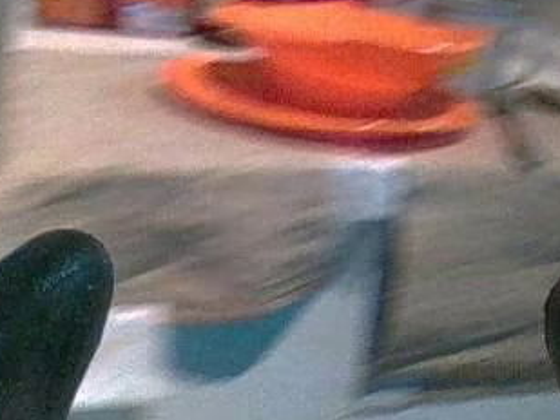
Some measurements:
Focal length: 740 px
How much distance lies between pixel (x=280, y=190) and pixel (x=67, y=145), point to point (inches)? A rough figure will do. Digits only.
5

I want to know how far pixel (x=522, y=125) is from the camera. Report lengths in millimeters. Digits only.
572

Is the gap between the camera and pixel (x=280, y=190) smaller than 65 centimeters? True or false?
true

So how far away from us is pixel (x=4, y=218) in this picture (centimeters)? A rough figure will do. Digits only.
37

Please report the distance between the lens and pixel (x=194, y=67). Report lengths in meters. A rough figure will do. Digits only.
0.56

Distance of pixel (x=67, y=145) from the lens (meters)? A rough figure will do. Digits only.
0.40

